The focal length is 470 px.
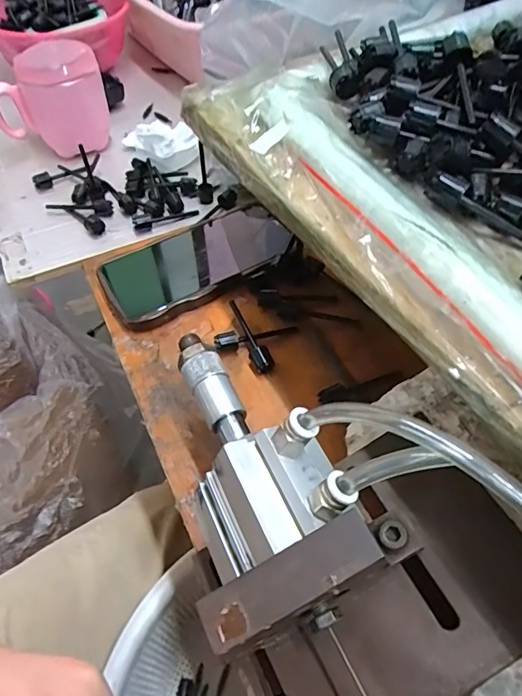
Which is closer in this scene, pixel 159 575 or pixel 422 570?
pixel 422 570

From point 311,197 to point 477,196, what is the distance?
7.9 centimetres

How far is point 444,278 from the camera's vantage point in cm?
19.5

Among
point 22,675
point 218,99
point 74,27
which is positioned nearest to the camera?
point 22,675

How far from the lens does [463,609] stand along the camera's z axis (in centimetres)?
21.5

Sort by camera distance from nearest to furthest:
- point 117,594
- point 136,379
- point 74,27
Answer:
point 136,379 → point 117,594 → point 74,27

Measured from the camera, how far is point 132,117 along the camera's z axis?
572 mm

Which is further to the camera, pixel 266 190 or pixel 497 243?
pixel 266 190

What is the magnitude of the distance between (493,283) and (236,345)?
7.83 inches

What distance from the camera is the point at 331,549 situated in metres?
0.175

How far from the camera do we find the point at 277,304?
37.2 cm

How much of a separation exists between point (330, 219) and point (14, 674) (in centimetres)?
23.7

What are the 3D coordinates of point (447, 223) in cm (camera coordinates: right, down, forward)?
(8.5, -5.7, 21.8)

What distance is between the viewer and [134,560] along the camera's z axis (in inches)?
17.10

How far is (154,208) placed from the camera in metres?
0.443

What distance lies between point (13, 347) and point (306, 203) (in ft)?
2.104

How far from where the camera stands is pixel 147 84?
56.8 cm

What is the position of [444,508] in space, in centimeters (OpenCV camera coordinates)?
(8.9, 7.7, 23.2)

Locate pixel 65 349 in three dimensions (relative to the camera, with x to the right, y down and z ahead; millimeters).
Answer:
(-281, 1, 678)

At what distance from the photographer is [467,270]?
0.632ft

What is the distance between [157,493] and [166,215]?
11.10 inches

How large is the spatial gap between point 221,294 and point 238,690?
0.380 m

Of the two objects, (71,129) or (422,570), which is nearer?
(422,570)
